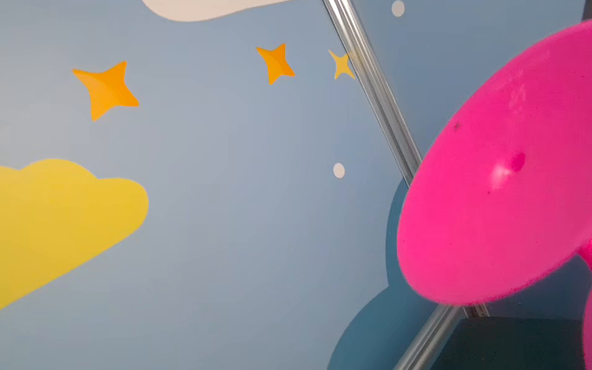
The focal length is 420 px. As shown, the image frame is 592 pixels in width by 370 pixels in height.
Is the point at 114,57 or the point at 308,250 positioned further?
the point at 308,250

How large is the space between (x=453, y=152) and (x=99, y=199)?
1.497 feet

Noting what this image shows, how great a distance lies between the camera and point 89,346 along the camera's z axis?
1.557 feet

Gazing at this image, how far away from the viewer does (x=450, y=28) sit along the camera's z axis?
2.141 feet

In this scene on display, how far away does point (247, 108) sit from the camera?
0.631 metres

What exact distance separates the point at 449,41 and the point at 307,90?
0.246 metres

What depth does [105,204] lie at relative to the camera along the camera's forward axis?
0.505 m

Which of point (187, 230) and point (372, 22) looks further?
point (372, 22)

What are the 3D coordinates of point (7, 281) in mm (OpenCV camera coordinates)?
(-272, 87, 447)

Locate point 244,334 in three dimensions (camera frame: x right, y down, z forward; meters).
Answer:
(-0.065, 0.188, 0.572)

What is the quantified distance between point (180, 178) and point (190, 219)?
50 mm

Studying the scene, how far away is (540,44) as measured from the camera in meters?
0.112

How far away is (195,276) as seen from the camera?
548 mm

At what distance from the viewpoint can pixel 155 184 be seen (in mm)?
539

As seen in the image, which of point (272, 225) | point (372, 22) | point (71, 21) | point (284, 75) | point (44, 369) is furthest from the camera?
point (372, 22)

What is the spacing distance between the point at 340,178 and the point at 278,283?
20.2 cm

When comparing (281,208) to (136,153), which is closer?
(136,153)

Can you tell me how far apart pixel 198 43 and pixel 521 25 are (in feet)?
1.518

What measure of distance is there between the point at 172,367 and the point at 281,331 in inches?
5.99

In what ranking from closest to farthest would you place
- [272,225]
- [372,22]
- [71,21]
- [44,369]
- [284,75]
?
[44,369]
[71,21]
[272,225]
[284,75]
[372,22]

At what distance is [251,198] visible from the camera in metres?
0.610

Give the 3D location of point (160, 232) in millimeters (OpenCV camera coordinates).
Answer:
(-158, 55, 534)

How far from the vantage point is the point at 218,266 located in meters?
0.567
